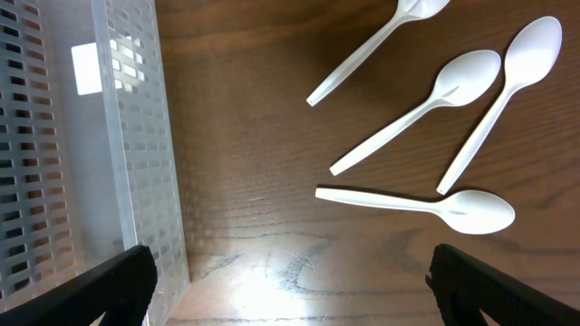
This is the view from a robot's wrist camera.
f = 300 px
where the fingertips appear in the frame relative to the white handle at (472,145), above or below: below
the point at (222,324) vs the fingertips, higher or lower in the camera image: lower
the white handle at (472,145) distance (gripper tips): 221 mm
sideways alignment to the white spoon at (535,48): right: 199 mm
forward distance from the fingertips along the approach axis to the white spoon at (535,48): 182 mm
